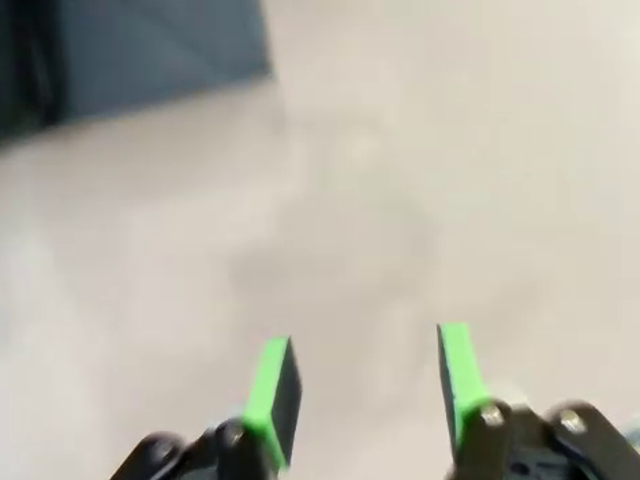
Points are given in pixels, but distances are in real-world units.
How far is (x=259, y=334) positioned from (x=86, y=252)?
15.2 cm

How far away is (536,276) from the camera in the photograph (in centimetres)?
38.1

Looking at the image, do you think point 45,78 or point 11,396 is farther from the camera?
point 11,396

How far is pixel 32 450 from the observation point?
1.276ft

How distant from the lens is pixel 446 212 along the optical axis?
371 millimetres

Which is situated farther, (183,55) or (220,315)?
(220,315)

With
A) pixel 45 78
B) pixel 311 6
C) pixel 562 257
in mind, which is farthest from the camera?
pixel 562 257

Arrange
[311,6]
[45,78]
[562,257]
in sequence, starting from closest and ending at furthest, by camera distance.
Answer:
[45,78]
[311,6]
[562,257]

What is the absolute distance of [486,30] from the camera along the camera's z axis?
0.352 m

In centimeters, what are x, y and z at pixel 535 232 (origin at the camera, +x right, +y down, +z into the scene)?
(17.4, -0.5, 37.5)

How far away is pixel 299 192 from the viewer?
36.5 cm

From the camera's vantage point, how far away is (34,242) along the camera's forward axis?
36.2 cm

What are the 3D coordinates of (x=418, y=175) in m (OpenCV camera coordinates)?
(0.074, -0.049, 0.366)

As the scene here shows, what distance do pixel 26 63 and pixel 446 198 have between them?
31.9 centimetres

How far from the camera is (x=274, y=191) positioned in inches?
14.33

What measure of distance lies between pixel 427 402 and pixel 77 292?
302mm

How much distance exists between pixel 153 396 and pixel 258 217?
0.174 m

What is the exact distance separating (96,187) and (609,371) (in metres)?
0.474

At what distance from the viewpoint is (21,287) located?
1.202 feet

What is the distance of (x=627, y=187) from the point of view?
1.223 feet

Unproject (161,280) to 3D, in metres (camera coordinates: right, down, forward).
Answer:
(-0.122, 0.031, 0.370)

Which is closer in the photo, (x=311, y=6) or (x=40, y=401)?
(x=311, y=6)
